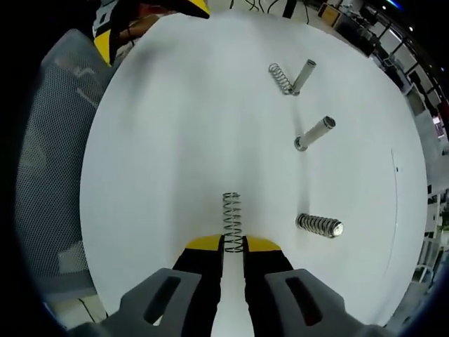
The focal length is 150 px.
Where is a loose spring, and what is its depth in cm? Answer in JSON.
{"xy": [231, 214], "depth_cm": 13.6}
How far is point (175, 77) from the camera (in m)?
0.163
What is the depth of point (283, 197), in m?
0.142
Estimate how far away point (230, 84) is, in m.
0.164
